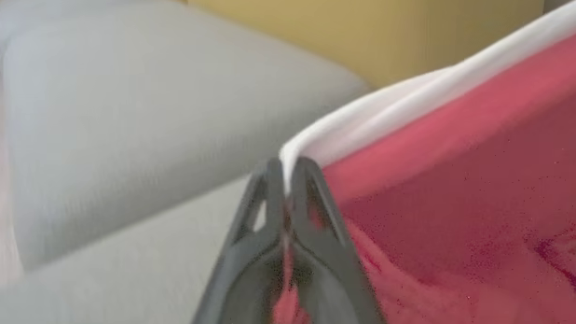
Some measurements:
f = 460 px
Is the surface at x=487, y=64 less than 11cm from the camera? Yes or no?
No
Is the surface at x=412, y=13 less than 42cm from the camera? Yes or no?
No
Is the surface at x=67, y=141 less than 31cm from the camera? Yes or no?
No
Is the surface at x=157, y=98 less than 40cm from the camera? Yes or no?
No
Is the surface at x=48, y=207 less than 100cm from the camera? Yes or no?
Yes
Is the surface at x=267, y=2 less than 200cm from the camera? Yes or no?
Yes
